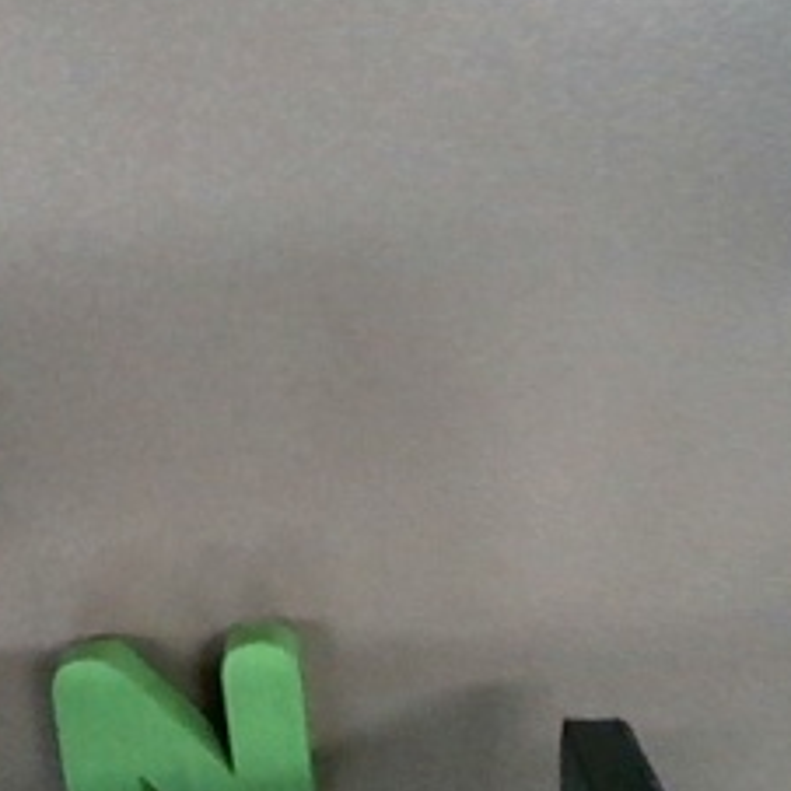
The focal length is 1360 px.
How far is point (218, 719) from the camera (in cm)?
16.8
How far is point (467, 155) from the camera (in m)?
0.158
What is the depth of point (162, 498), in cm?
16.5
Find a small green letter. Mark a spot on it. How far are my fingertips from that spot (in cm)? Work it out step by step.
Where the fingertips would meet: at (202, 758), depth ≈ 16.4 cm
Small green letter: at (138, 750), depth ≈ 16.0 cm
Ahead = object depth − fingertip depth = 16.0 − 16.4 = -0.4 cm
Right of the fingertips ≈ -0.7 cm
Down from the fingertips ≈ -0.2 cm
Straight-line distance = √(ahead² + right² + down²) = √((-0.4)² + (-0.7)² + (-0.2)²) = 0.8 cm
